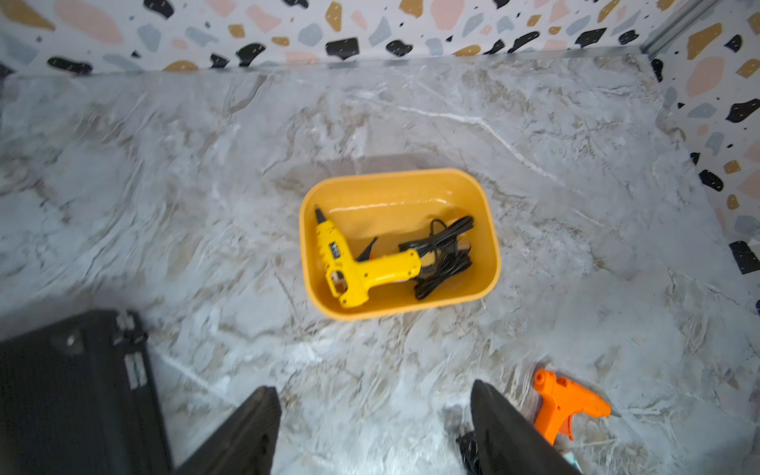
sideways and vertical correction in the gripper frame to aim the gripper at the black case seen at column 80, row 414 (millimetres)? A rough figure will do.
Left 277 mm, down 155 mm.
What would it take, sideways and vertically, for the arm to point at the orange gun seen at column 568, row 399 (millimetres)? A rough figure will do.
Right 257 mm, down 241 mm.
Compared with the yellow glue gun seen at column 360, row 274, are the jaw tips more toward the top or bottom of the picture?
Bottom.
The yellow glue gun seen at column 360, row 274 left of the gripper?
Yes.
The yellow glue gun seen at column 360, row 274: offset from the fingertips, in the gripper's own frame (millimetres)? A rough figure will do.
Left 18 mm, down 85 mm, forward 210 mm.
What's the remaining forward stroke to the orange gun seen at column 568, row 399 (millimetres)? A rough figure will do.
About 167 mm.
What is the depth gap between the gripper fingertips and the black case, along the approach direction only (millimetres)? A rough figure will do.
About 94 mm.
